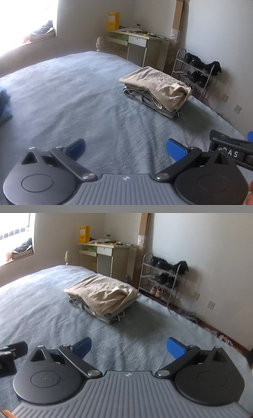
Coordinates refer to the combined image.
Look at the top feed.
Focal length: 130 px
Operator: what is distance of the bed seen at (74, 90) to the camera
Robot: 20.2 inches
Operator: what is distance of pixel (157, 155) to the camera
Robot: 11.9 inches
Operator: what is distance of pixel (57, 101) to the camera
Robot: 17.4 inches
